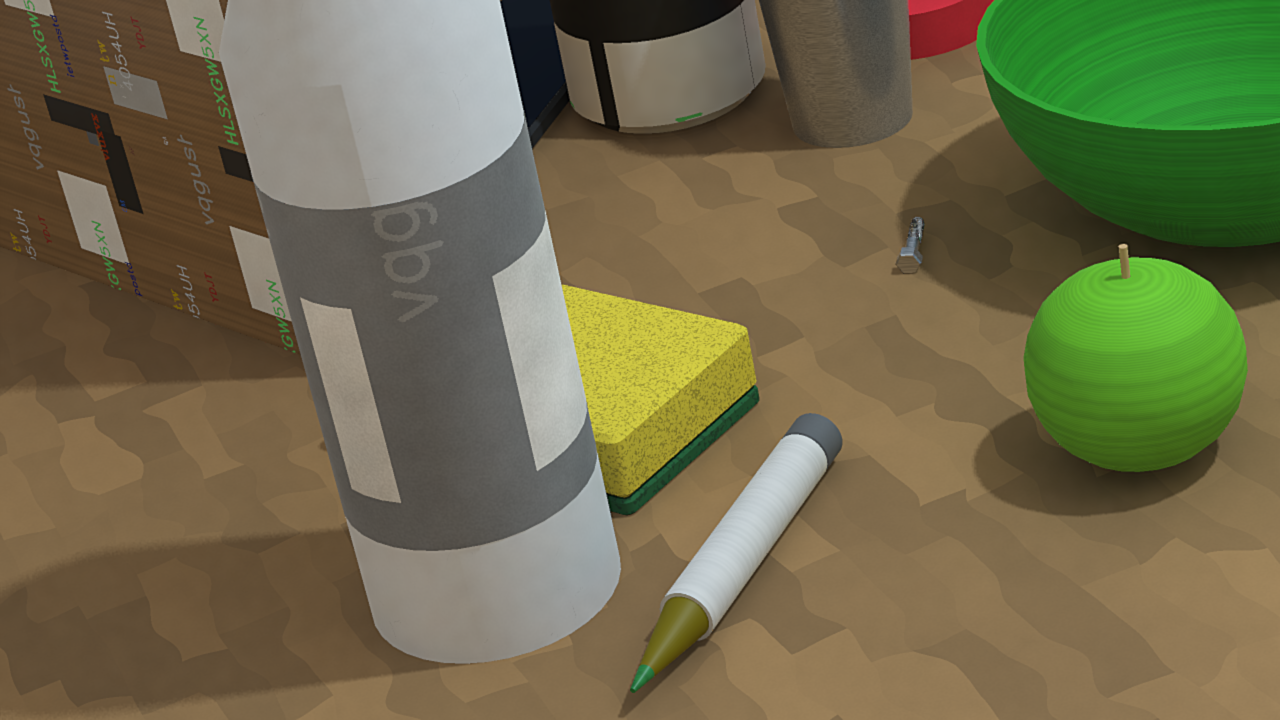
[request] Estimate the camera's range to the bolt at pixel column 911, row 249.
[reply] Maybe 0.968 m.
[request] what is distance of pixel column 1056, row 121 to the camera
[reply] Looks like 0.905 m.
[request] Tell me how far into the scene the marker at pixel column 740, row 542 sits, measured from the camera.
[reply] Around 0.823 m.
